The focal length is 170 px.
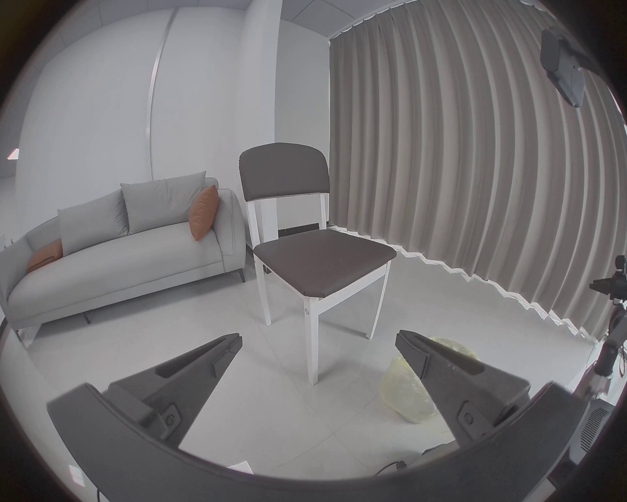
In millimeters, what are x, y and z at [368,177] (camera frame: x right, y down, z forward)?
(599, -834, 1749)

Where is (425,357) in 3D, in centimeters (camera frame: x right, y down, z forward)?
(5.1, 4.8, 6.1)

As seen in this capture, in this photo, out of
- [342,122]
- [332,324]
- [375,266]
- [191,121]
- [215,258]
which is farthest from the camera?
[342,122]

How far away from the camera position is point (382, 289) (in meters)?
0.61

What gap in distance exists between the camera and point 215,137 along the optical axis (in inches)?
48.51

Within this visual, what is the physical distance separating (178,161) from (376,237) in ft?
7.12

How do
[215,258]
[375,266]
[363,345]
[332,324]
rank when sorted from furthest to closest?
[215,258], [332,324], [363,345], [375,266]

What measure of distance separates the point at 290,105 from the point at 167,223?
1.78 meters

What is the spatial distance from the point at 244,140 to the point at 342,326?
1.40 m

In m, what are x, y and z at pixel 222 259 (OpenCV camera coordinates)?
(-0.574, 0.045, 0.974)

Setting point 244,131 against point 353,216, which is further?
point 353,216

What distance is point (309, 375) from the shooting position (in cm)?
50.5

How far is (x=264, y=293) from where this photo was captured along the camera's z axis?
2.359 ft

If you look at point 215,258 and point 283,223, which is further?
point 283,223

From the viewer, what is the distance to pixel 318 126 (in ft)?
6.07

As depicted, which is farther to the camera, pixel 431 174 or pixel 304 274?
pixel 431 174

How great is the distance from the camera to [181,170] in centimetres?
119.8

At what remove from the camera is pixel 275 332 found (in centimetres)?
75.6

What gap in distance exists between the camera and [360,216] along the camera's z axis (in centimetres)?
197.5

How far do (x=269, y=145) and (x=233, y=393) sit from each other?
918mm

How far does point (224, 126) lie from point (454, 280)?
2373 millimetres

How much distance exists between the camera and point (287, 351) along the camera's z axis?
2.165ft

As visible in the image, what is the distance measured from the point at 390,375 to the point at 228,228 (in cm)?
101.9
